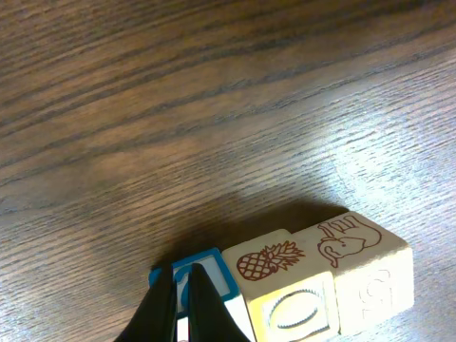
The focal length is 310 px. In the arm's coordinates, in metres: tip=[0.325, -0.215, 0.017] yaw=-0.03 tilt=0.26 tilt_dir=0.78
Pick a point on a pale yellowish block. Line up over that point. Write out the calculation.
Pale yellowish block: at (284, 279)
Spot straight below the gripper: (169, 240)
Error right in the picture ≈ 0.036 m
Error up in the picture ≈ -0.005 m
Picture right, in the arm's axes = (cos(yaw), sin(yaw)) = (cos(-0.03), sin(-0.03)) = (1.000, -0.030)
Picture up, in the arm's axes = (-sin(yaw), cos(yaw)) = (0.030, 1.000)
Move = error right × picture right + error up × picture up = 0.036 × (1.000, -0.030) + (-0.005) × (0.030, 1.000) = (0.036, -0.006) m
Goal = tip + move = (0.325, -0.215) + (0.036, -0.006) = (0.361, -0.221) m
Distance to move = √(0.036² + (-0.006)²) = 0.036 m
Lined up to begin with (within 0.02 m)? 0.036 ≥ 0.02, so no
